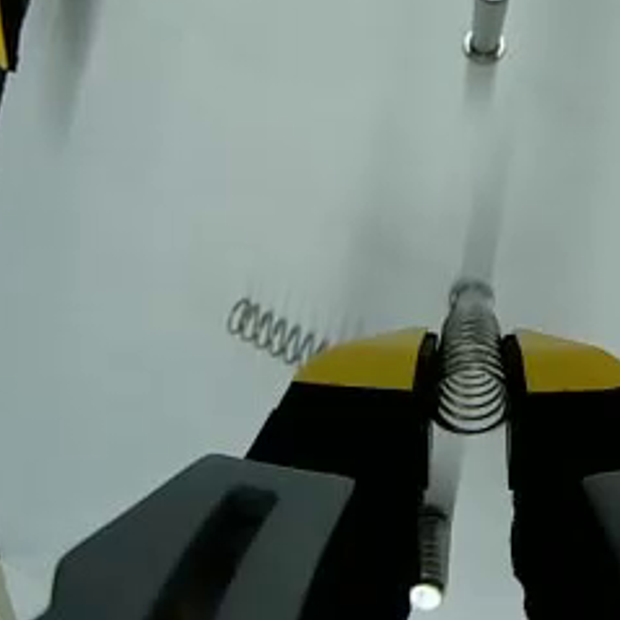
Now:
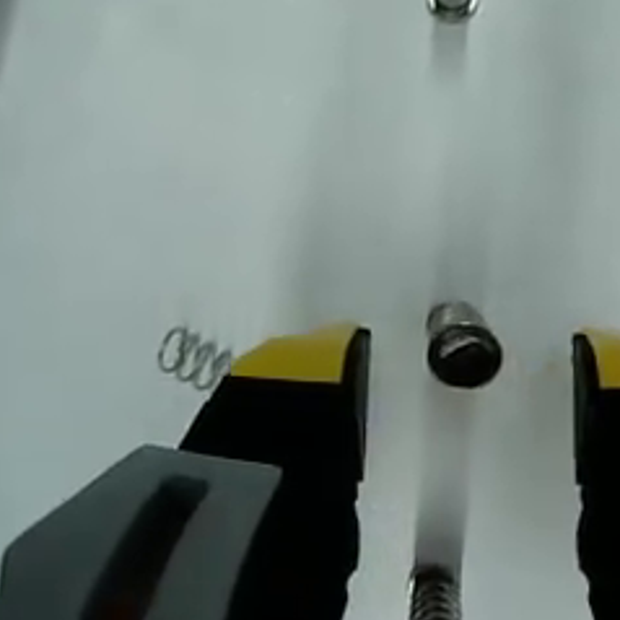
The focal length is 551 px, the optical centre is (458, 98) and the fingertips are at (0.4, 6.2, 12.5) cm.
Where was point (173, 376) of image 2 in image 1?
[237, 336]
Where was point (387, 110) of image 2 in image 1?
[427, 133]
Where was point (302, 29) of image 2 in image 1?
[360, 61]
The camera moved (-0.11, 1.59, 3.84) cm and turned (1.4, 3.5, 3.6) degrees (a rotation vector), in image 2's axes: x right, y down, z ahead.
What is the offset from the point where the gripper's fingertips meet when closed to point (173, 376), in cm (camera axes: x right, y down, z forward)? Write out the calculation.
Same point in image 1: (237, 336)
Lens distortion: too large to triangulate
Estimated depth ≈ 14.5 cm
Right of the camera ≈ -9.3 cm
Down from the camera ≈ 9.0 cm
Offset = (right, down, depth) - fingertips = (-9.3, 9.0, 14.5) - (0.4, 6.2, 12.5) = (-9.7, 2.8, 2.0) cm
Would the fingertips close on that exact spot? no
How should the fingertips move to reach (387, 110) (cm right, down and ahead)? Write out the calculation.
Same point in image 1: (427, 133)
Lens distortion: small
Corrected for the turn = (427, 133) rotated by (-1.4, -3.5, -3.6) degrees = (396, 150)
Parallax in y = 150 - 110 = 40 px
Pixels from centre = 150 - 98 = 52 px
Depth = (focal length · move down - pixels from centre · move ahead) / parallax = (551 · 1.59 - 52 · 3.84) / 40 = (876.09 - 199.68) / 40 = 676.41 / 40 = 16.9 cm
Right of the camera = (x - centre x) · depth / focal length = (387 - 458) · 16.9 / 551 = -2.2 cm
Down from the camera = (y - centre y) · depth / focal length = (110 - 98) · 16.9 / 551 = 0.4 cm
Offset = (right, down, depth) - fingertips = (-2.2, 0.4, 16.9) - (0.4, 6.2, 12.5) = (-2.6, -5.8, 4.4) cm
Would the fingertips close on that exact spot? no
